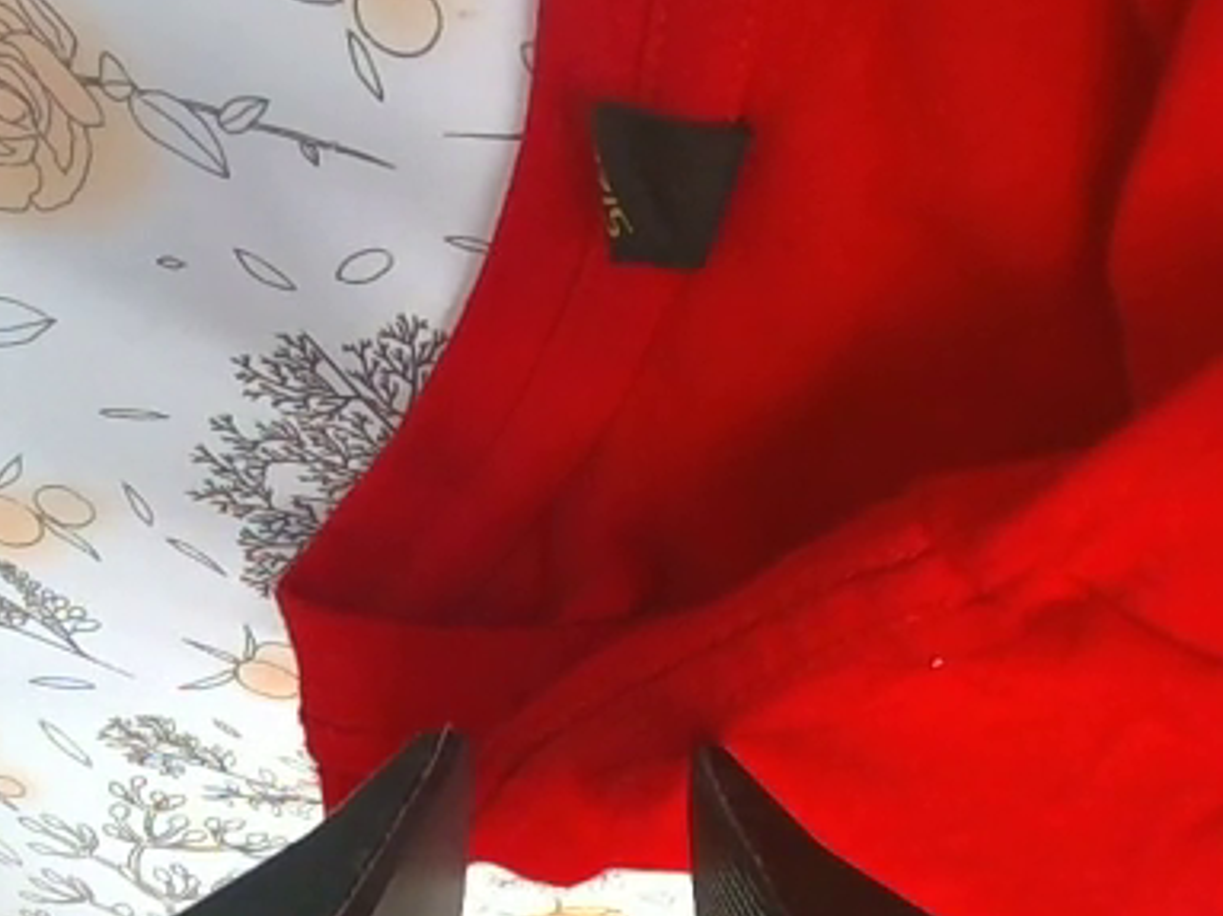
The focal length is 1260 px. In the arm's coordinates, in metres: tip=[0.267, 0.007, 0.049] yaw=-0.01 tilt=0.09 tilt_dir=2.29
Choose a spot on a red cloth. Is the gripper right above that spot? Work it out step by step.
Red cloth: at (1103, 486)
Going straight down, the gripper lands at: (583, 573)
Gap right in the picture ≈ 0.061 m
Gap up in the picture ≈ 0.027 m
Picture right, in the arm's axes = (cos(yaw), sin(yaw)) = (cos(-0.01), sin(-0.01)) = (1.000, -0.010)
Picture up, in the arm's axes = (-sin(yaw), cos(yaw)) = (0.010, 1.000)
Move = gap right × picture right + gap up × picture up = 0.061 × (1.000, -0.010) + 0.027 × (0.010, 1.000) = (0.061, 0.026) m
Goal = tip + move = (0.267, 0.007) + (0.061, 0.026) = (0.328, 0.033) m
Distance to move = √(0.061² + 0.026²) = 0.066 m
Lined up (within 0.02 m)? 0.066 ≥ 0.02, so no
